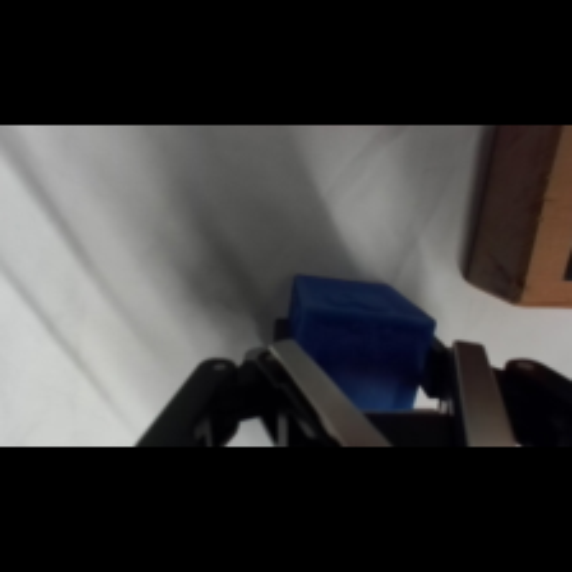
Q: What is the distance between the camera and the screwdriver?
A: Not in view.
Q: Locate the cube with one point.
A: (358, 338)
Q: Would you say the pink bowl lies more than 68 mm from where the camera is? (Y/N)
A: Not in view.
